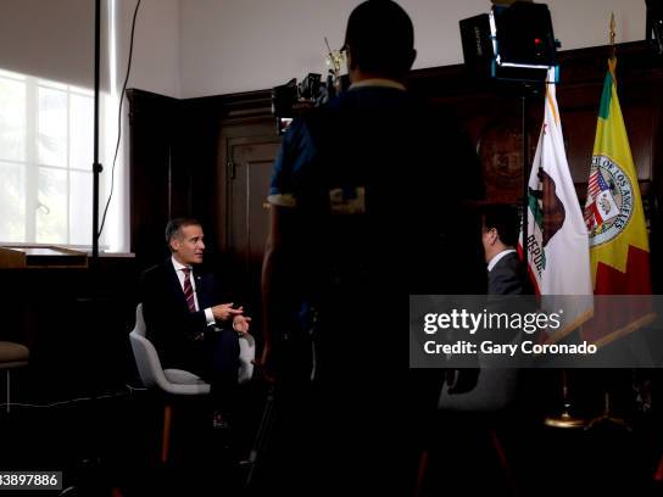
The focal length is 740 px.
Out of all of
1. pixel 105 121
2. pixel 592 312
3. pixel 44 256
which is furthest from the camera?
pixel 105 121

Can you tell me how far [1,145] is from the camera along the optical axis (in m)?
4.92

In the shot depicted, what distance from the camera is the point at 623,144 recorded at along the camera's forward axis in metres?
4.05

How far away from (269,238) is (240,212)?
14.5 ft

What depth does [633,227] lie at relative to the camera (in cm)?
391

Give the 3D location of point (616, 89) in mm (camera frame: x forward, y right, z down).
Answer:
(4246, 1637, -915)

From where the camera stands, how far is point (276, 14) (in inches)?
229

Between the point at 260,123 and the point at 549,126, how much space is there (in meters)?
2.48

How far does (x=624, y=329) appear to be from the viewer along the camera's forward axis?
3.83 meters

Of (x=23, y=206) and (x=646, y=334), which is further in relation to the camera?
(x=23, y=206)

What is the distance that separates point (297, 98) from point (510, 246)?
1302mm

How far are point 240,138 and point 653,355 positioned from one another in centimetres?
351

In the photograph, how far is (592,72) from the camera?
4.52m

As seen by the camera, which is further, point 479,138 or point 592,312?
point 479,138

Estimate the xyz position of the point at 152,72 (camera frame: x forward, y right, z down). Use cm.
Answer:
(597, -143, -141)

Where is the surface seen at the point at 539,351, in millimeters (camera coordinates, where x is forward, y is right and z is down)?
(3838, 1079, 535)

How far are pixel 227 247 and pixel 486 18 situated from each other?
11.0 feet

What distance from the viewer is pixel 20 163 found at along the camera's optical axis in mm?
5051

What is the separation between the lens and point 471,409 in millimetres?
2671

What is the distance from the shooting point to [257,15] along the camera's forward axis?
232 inches

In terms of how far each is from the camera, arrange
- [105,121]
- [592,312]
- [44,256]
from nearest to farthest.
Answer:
[592,312]
[44,256]
[105,121]

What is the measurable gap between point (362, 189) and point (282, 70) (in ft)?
14.5

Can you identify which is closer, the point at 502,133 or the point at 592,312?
the point at 592,312
